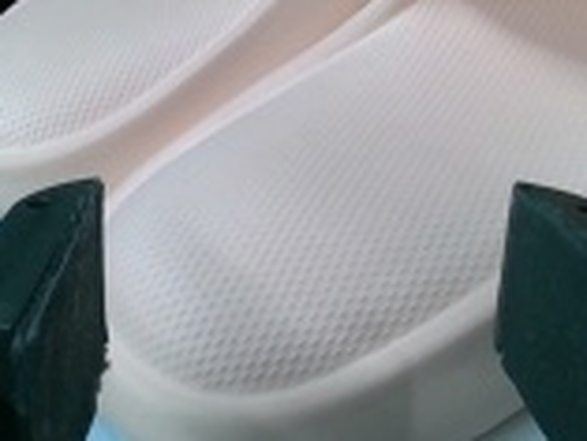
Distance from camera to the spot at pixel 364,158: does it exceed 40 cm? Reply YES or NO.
NO

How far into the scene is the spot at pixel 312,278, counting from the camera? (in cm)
14.0 cm

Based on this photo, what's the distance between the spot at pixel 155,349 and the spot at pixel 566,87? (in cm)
9.6 cm

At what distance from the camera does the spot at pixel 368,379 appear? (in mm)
131 mm

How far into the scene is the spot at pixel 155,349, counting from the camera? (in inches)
5.4 in

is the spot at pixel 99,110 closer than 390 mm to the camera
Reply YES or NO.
YES

